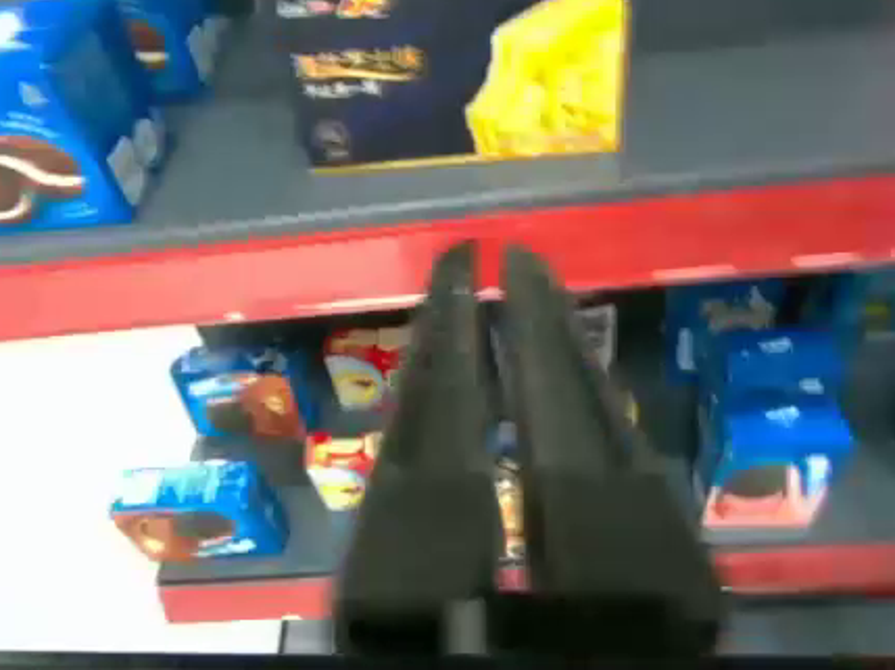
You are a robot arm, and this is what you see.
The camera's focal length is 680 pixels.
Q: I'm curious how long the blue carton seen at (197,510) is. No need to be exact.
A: About 14 cm.
